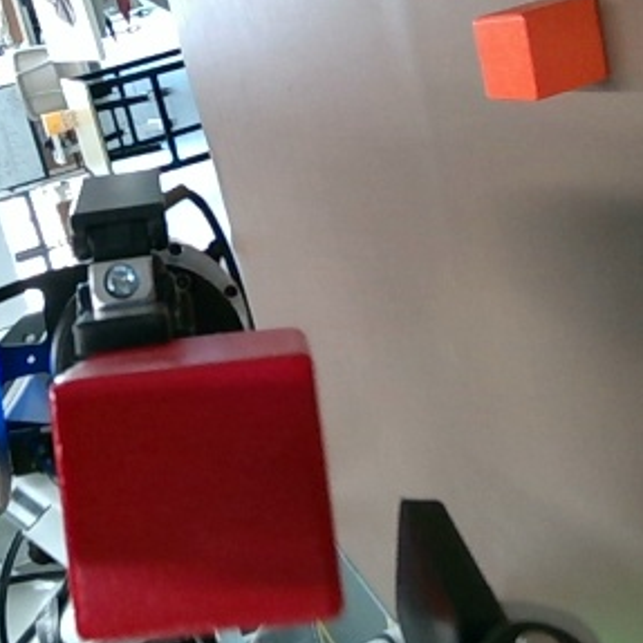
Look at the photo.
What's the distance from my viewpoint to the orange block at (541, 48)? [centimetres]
47.4 cm.
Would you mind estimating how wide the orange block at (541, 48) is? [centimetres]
6.6 cm.
